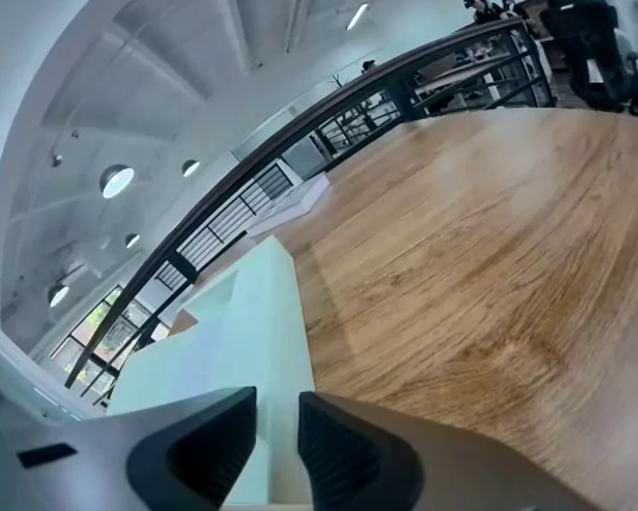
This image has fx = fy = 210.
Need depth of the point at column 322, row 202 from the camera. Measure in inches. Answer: 20.9 inches
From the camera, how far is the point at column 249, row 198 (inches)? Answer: 259.8 inches
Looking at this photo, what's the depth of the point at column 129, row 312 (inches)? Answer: 198.3 inches
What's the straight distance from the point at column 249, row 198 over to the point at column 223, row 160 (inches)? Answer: 57.0 inches
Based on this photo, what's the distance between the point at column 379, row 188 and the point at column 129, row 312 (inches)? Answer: 316.5 inches
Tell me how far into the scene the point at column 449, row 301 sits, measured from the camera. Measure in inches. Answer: 5.9 inches
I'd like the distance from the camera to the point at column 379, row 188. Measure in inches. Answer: 15.7 inches
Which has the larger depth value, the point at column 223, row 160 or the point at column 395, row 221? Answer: the point at column 223, row 160
